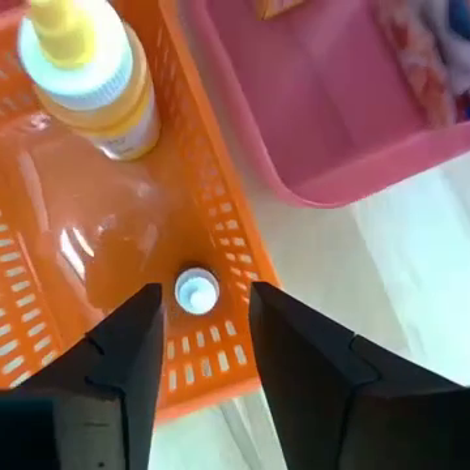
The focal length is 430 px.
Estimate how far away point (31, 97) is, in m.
0.195
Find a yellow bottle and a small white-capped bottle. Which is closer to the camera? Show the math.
Yellow bottle: at (84, 68), depth: about 10.8 cm
Small white-capped bottle: at (197, 290), depth: about 16.0 cm
Depths: 10.8 < 16.0
Closer: yellow bottle
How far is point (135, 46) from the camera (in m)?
0.121
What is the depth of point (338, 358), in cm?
6.8
